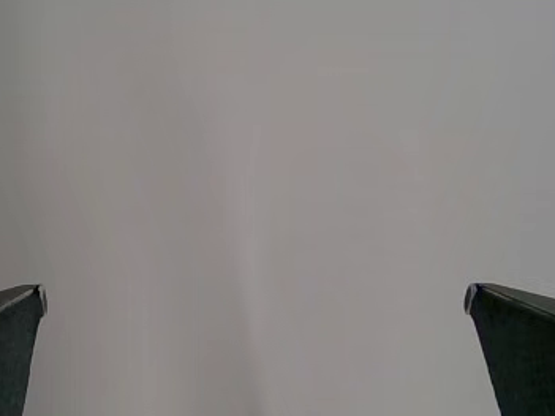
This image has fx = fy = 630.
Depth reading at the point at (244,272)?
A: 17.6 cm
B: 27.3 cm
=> A
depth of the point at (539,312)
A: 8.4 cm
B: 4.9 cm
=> A
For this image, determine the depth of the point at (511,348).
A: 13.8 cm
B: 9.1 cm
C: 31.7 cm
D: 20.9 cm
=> B
